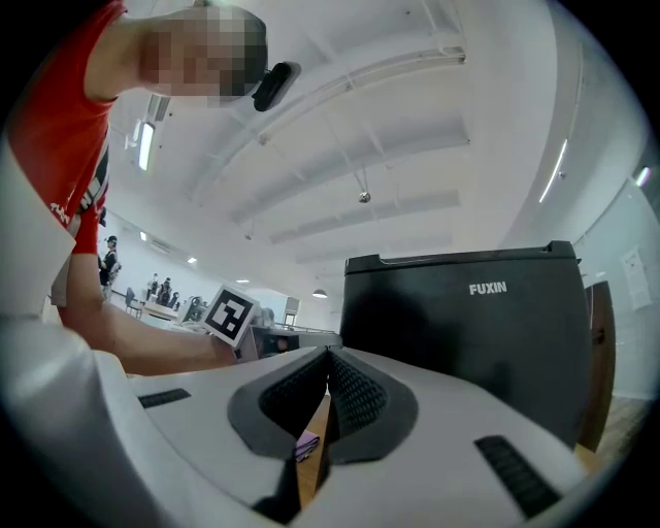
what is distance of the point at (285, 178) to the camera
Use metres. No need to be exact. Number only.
2.79
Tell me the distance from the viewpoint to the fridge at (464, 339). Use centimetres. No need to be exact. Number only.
14
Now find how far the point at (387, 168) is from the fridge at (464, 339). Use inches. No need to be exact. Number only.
111
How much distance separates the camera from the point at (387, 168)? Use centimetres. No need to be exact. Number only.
226
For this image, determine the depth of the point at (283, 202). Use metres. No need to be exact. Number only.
3.32
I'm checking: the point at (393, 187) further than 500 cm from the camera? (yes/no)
No.
